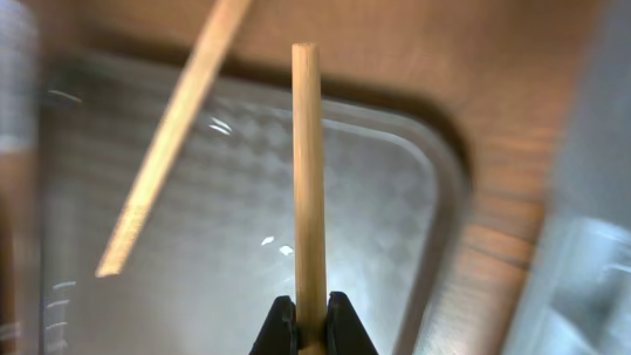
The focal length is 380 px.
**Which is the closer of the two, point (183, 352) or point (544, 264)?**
Weighing point (183, 352) against point (544, 264) for camera distance, the nearer is point (544, 264).

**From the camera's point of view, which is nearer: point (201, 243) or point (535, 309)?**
Comparing how far point (201, 243) and point (535, 309) are from the camera, the nearer is point (535, 309).

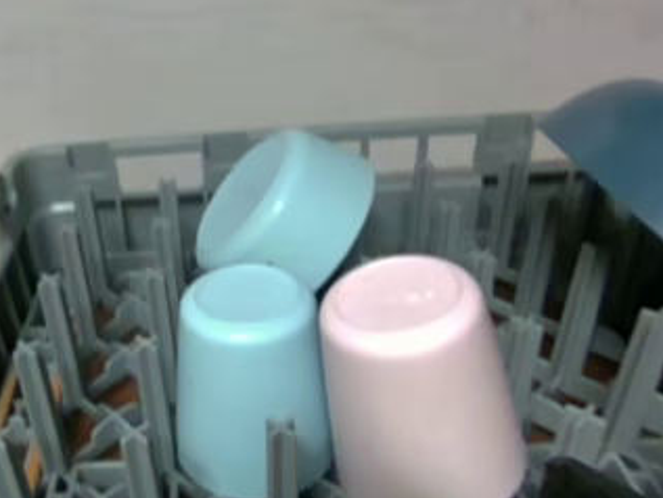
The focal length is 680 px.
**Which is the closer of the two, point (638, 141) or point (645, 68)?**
Weighing point (638, 141) against point (645, 68) for camera distance, the nearer is point (638, 141).

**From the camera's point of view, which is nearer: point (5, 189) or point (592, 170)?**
Comparing how far point (5, 189) and point (592, 170) are from the camera, the nearer is point (592, 170).

